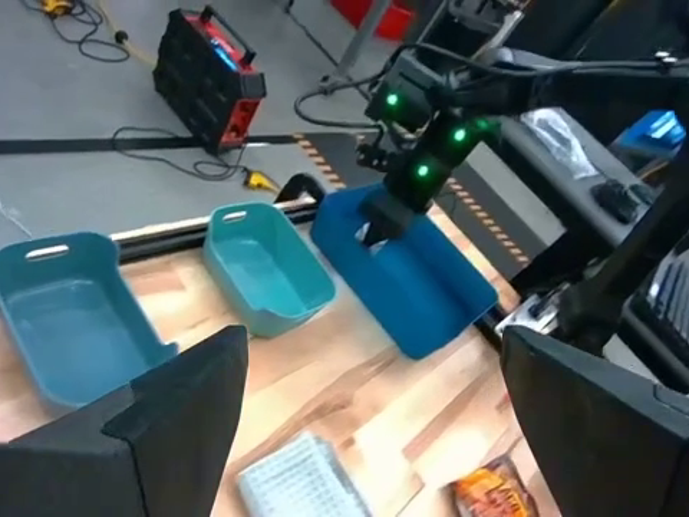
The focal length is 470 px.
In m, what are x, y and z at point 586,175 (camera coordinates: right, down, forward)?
(0.547, -0.187, 1.062)

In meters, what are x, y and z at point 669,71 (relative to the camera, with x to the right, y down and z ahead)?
(0.313, -0.180, 0.452)

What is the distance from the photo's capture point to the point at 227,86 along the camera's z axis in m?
1.899

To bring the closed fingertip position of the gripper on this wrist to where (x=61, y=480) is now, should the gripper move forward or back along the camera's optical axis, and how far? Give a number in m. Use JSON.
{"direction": "back", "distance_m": 0.065}

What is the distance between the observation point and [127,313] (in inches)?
16.61

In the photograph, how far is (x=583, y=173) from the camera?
1.066 m

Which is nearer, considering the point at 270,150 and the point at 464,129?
the point at 464,129

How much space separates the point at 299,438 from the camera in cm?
41.6

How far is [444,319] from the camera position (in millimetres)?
697

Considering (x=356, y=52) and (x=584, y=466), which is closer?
(x=584, y=466)

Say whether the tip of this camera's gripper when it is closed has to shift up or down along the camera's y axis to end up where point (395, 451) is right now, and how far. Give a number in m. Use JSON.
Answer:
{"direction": "down", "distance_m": 0.189}

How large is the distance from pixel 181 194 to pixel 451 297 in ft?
4.562

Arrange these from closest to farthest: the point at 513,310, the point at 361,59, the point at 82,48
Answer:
the point at 513,310 → the point at 82,48 → the point at 361,59

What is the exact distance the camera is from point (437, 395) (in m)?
0.592

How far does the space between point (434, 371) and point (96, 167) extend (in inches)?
61.75

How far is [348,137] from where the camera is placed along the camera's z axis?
2885 millimetres

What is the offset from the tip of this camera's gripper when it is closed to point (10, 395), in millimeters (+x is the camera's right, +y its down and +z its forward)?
(-267, 86, 241)

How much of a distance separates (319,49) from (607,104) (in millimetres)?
3464

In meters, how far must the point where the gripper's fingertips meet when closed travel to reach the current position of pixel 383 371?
0.479

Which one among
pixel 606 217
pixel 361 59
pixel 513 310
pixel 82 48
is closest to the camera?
pixel 513 310

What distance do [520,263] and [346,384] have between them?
2608 mm

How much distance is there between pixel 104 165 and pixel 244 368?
6.144ft

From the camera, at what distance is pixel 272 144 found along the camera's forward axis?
2.395 m

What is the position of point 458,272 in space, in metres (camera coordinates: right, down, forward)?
(0.177, 0.021, 0.727)

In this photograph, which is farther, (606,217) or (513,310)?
(606,217)

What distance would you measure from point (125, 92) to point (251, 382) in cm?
202.2

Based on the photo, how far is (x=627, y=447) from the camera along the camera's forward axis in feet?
0.222
